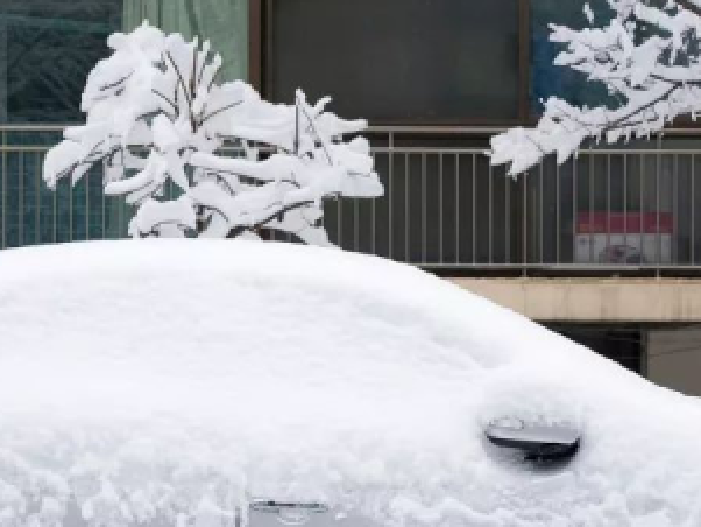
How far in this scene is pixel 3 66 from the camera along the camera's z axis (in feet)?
47.9

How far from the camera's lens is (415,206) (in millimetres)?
14530

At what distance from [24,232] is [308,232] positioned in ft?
15.2

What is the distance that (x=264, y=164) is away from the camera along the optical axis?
10.4 m

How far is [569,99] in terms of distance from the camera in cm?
1451

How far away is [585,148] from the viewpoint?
14241mm

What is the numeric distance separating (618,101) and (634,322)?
1.62 m

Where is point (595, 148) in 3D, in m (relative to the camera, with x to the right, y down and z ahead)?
(1.77, -0.83, 14.28)

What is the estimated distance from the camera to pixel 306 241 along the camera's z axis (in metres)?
10.5

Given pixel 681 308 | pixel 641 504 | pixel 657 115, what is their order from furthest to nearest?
pixel 681 308
pixel 657 115
pixel 641 504

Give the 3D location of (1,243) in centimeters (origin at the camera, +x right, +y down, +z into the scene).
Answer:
(-261, -15, 1458)

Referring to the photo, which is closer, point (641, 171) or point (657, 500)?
point (657, 500)

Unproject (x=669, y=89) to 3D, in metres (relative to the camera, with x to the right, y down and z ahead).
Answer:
(1.58, -0.86, 9.80)

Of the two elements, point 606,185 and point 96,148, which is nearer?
point 96,148

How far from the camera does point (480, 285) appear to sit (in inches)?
560

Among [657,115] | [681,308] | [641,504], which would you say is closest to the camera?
[641,504]

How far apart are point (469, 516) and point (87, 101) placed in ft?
19.0

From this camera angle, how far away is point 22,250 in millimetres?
6381

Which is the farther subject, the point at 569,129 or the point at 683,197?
the point at 683,197

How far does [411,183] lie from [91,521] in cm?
910

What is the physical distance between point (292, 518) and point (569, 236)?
905cm

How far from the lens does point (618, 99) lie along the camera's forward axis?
14.4m

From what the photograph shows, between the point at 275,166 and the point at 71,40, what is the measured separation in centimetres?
466
